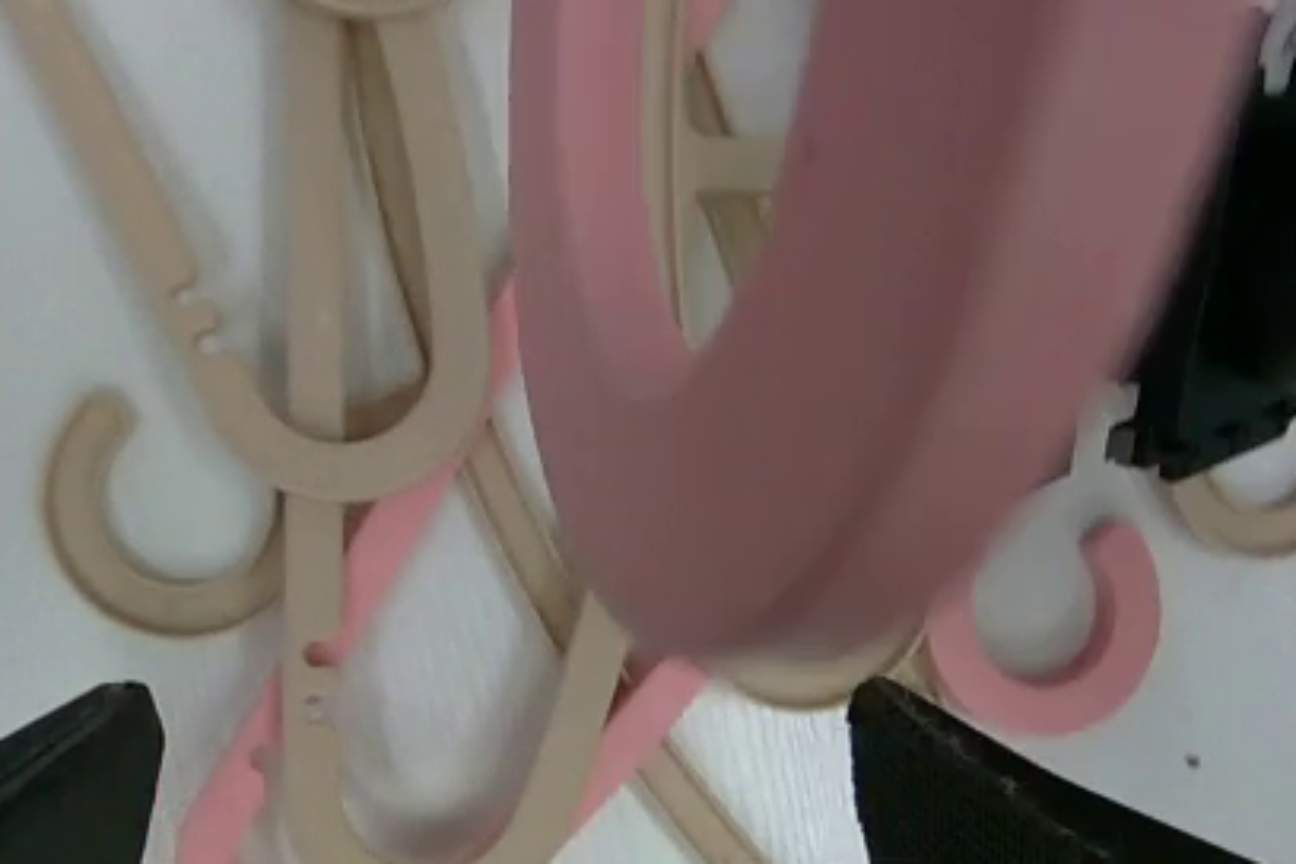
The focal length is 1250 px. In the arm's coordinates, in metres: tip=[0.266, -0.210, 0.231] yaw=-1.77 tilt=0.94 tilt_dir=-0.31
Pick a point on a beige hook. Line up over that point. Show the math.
Beige hook: at (328, 471)
Where the gripper would land: (392, 668)
Error right in the image ≈ -0.018 m
Error up in the image ≈ 0.055 m
Image right, in the arm's axes = (cos(yaw), sin(yaw)) = (cos(-1.77), sin(-1.77)) = (-0.198, -0.980)
Image up, in the arm's axes = (-sin(yaw), cos(yaw)) = (0.980, -0.198)
Move = error right × image right + error up × image up = -0.018 × (-0.198, -0.980) + 0.055 × (0.980, -0.198) = (0.057, 0.007) m
New position = tip + move = (0.266, -0.210) + (0.057, 0.007) = (0.323, -0.203) m
Distance to move = √(0.057² + 0.007²) = 0.057 m
Lined up before the move (within 0.02 m)? 0.057 ≥ 0.02, so no
